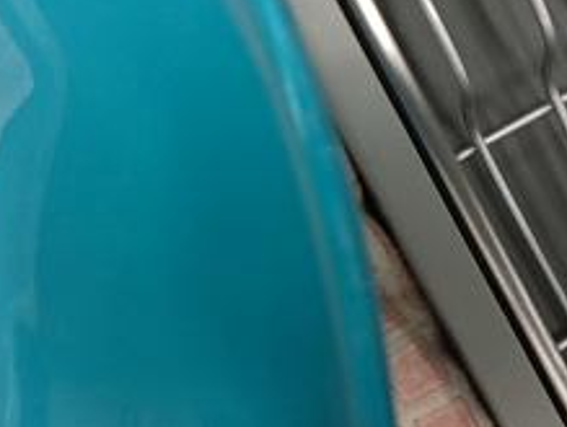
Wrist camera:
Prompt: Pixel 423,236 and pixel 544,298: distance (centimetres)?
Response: Best guess: 11 cm.

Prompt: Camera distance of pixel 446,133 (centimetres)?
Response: Somewhere near 30 cm.

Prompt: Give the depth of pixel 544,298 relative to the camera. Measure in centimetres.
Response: Approximately 31 cm.

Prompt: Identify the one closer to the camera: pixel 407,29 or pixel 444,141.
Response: Going with pixel 444,141.

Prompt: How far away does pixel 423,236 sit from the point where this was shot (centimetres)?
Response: 22 cm or so.

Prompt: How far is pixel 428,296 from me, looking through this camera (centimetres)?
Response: Around 24 cm.

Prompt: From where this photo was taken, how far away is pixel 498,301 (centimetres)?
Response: Roughly 23 cm from the viewpoint.

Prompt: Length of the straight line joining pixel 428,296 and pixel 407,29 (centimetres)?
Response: About 11 cm, straight-line.

